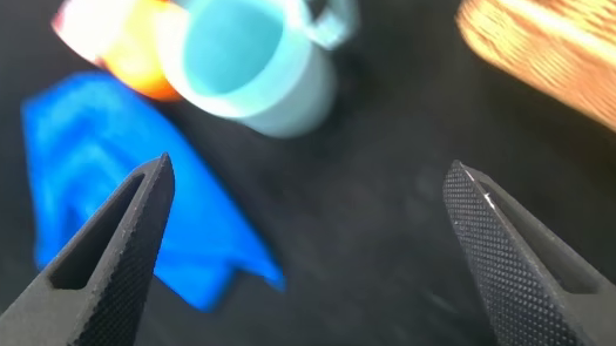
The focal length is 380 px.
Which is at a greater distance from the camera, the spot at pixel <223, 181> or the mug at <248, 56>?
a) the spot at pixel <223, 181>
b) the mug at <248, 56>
a
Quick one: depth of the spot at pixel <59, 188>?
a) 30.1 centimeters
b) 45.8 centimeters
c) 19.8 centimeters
a
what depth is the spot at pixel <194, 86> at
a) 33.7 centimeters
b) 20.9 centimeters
b
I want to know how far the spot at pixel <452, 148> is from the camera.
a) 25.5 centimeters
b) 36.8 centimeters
a
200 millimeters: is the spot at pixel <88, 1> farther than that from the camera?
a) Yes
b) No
a
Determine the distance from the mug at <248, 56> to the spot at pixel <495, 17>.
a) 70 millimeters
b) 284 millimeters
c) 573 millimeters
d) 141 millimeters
d
